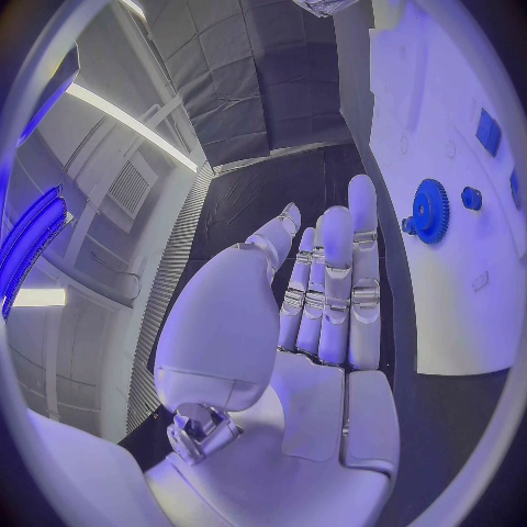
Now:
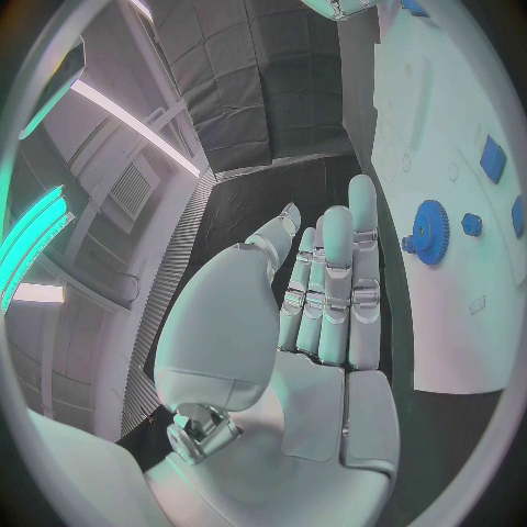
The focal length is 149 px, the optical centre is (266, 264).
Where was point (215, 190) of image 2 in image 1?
[213, 184]
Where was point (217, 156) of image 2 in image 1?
[215, 150]
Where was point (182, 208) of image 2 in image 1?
[181, 203]
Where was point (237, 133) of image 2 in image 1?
[234, 125]
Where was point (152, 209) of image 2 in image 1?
[150, 206]
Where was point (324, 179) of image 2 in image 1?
[323, 168]
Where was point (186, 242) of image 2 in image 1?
[185, 237]
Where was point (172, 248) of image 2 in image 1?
[172, 244]
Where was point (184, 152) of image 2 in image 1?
[181, 147]
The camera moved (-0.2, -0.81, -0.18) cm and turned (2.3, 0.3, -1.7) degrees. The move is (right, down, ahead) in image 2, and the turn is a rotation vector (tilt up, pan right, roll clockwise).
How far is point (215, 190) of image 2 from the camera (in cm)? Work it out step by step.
Match in image 1: (213, 184)
Lens distortion: too large to triangulate
Depth by eye: about 149.4 cm
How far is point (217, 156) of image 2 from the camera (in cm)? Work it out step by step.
Match in image 1: (215, 150)
Lens distortion: too large to triangulate
Depth by eye: about 128.8 cm
